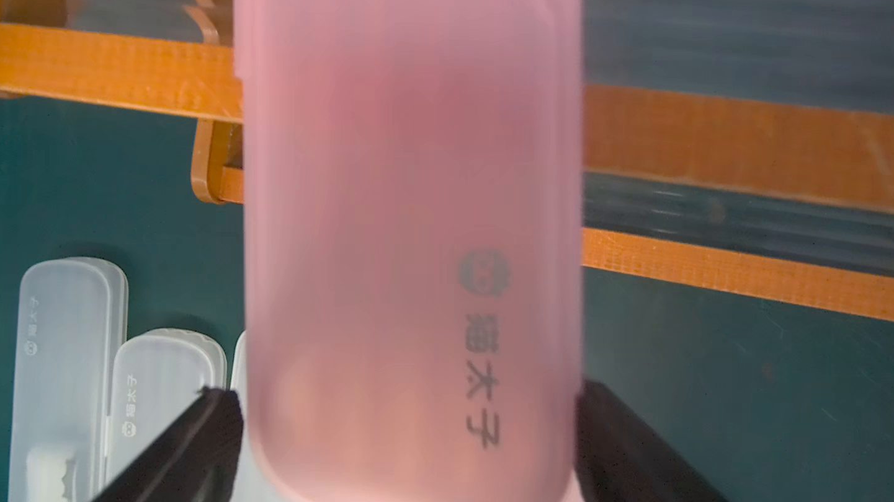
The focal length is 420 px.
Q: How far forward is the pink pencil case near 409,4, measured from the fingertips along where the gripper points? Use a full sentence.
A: Only counting the approach direction, the pink pencil case near 409,4 is forward of the fingertip plane by 0.025 meters.
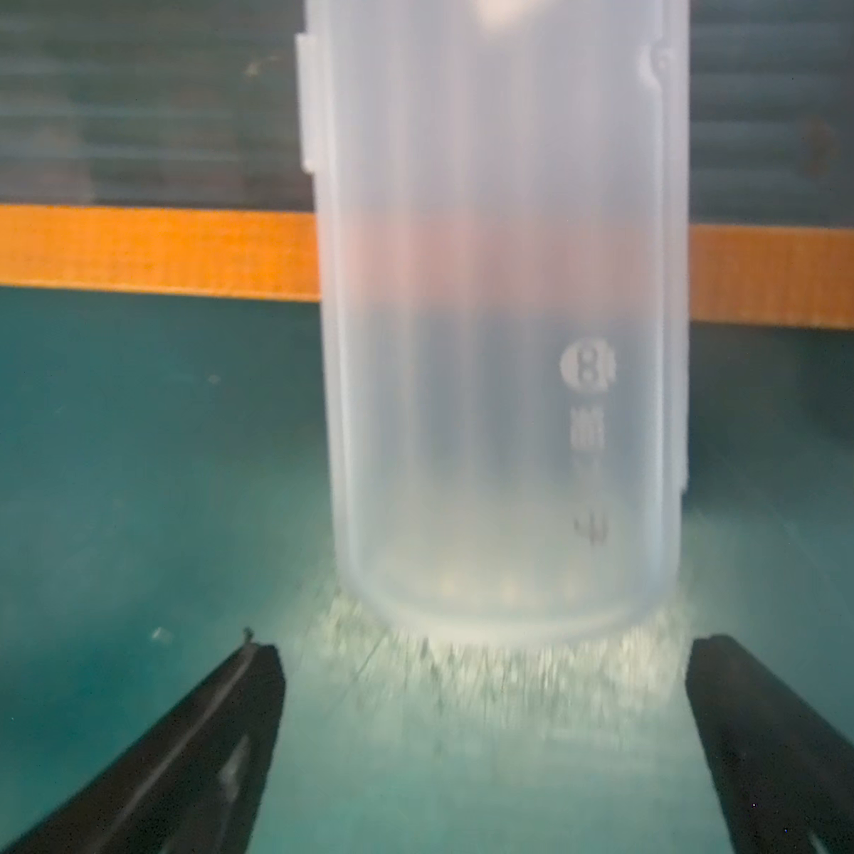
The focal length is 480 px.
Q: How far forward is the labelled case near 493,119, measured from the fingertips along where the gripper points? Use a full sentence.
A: Only counting the approach direction, the labelled case near 493,119 is forward of the fingertip plane by 0.048 meters.
